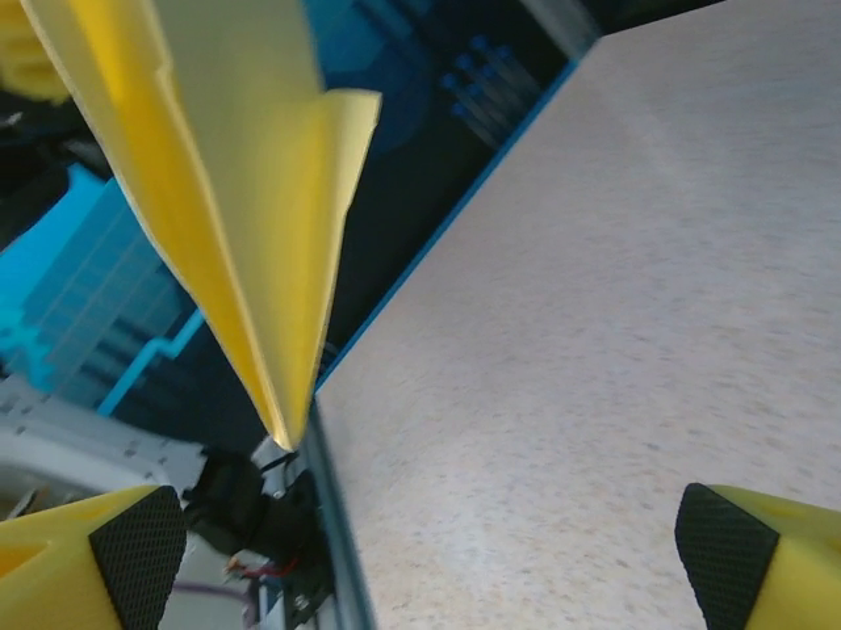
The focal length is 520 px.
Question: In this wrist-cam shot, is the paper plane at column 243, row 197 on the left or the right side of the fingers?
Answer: left

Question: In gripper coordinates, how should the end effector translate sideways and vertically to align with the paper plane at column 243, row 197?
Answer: It's 0.043 m to the left and 0.045 m up.

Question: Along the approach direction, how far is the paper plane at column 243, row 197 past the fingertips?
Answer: About 0.051 m, forward only.

